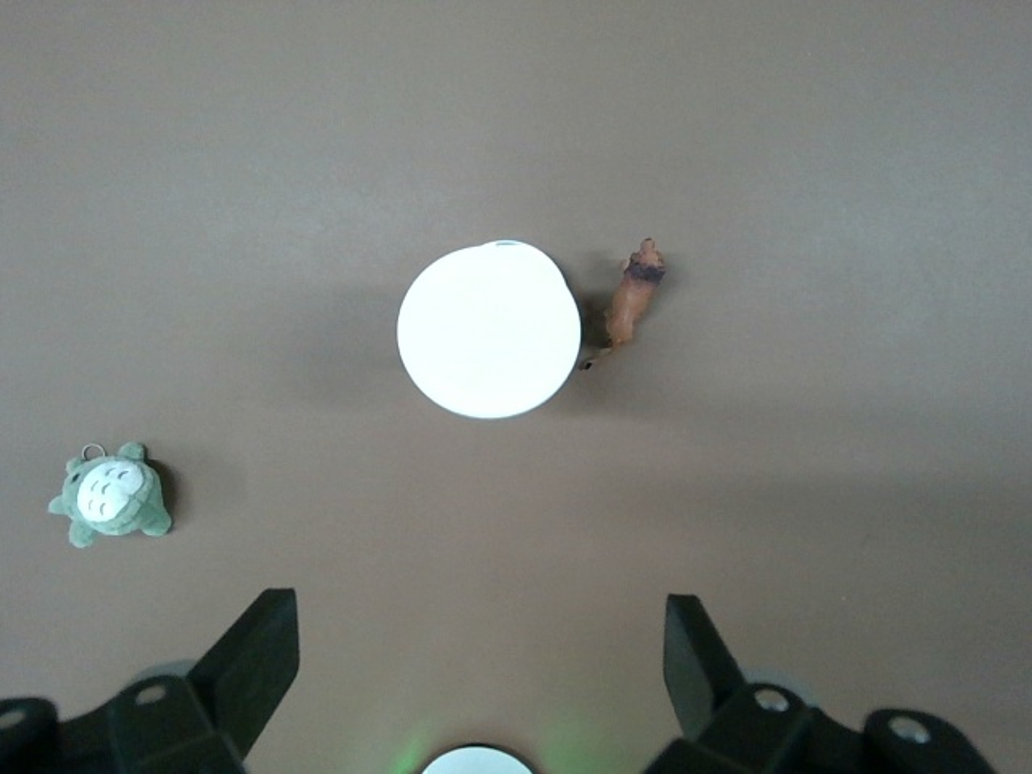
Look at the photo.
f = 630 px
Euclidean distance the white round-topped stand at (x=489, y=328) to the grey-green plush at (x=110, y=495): 17.7 inches
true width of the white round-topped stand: 4.5 inches
